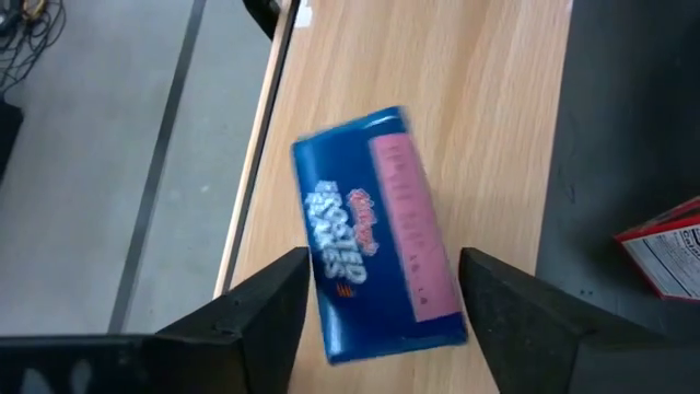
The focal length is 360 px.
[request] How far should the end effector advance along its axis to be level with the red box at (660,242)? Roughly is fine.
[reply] About 59 millimetres.
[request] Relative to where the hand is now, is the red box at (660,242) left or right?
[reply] Right.
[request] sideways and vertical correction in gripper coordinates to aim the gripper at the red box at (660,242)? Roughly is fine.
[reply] Right: 141 millimetres, down: 23 millimetres.
